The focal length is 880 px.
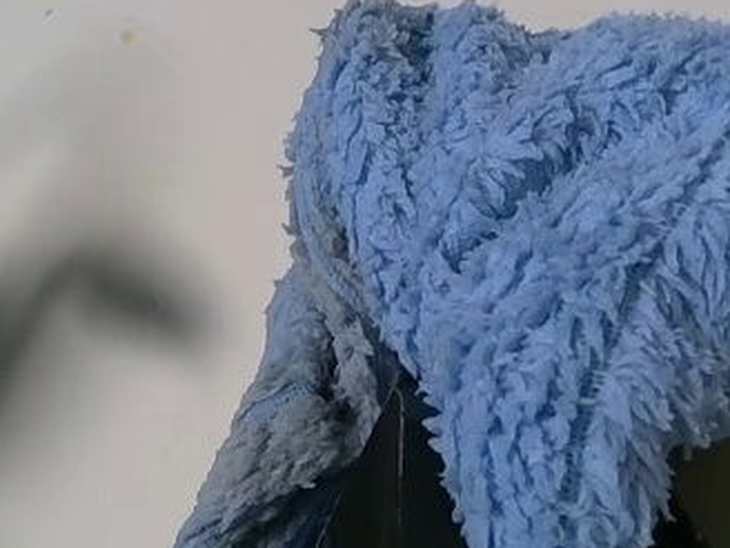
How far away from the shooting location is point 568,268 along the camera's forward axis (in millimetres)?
90

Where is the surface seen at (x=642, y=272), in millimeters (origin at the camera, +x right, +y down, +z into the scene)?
(28, 0, 87)

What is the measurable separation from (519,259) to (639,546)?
0.106 feet

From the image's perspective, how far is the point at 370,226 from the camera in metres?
0.110

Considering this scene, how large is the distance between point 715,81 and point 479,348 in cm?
4.3

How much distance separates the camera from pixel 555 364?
0.084 m

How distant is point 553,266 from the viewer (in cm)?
9.1

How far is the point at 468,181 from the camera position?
10.3 cm

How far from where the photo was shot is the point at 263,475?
0.339 ft

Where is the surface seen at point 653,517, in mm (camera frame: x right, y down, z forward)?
(27, 23, 78)

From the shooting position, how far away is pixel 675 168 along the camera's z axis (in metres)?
0.093

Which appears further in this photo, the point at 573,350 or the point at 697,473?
the point at 697,473

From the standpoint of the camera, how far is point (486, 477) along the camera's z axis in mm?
83

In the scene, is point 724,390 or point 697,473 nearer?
point 724,390

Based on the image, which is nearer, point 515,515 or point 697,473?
point 515,515

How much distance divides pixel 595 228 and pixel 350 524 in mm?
40

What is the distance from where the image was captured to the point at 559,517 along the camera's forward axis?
78 millimetres

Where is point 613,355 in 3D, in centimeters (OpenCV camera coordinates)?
(2.4, 0.8, 8.4)

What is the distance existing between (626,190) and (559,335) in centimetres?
1.9

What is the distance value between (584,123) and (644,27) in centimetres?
1.5
